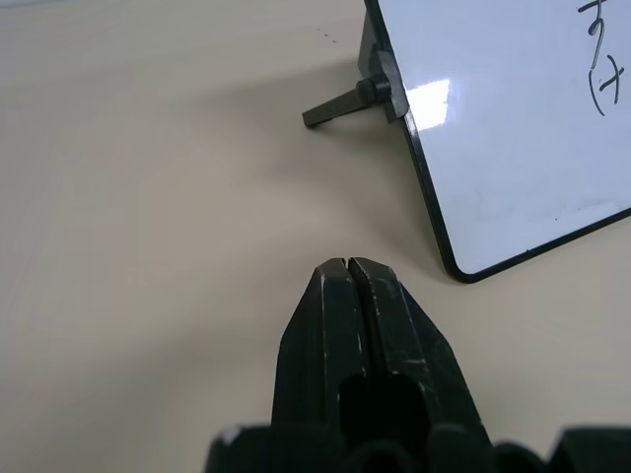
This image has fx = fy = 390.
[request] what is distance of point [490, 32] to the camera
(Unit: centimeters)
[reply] 18.7 cm.
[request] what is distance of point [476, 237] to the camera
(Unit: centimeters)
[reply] 18.3 cm.
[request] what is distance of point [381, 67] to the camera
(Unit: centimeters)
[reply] 16.8 cm.
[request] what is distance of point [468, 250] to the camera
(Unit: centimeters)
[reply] 18.1 cm.
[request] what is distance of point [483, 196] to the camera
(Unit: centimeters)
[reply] 18.5 cm.
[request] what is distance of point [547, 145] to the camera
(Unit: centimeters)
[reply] 19.5 cm.
